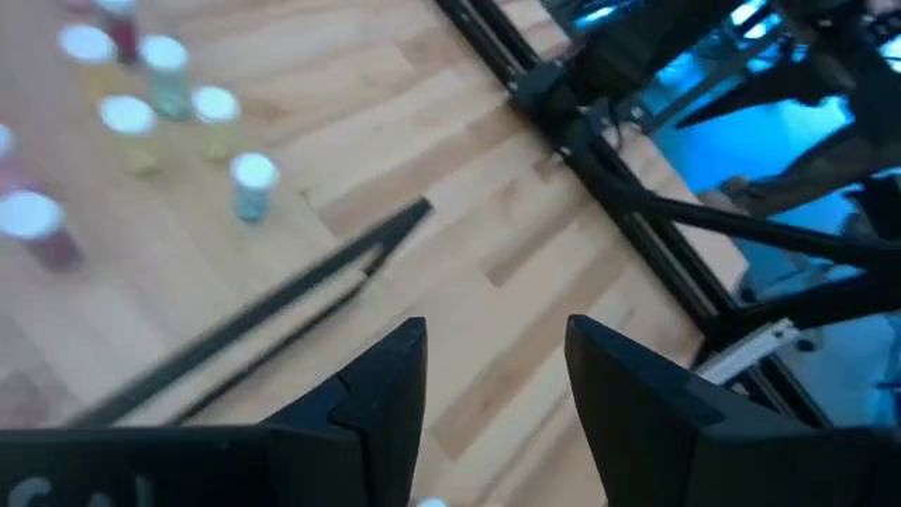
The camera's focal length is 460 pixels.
Which side border of the image, right or left, has less space between it and the pink-bodied bottle near 33,216?
Answer: left
If the robot must leave behind whichever item appears nearer the top of the photo, which of the wide white cap near 127,113 or the pink-bodied bottle near 33,216 does it take?
Answer: the pink-bodied bottle
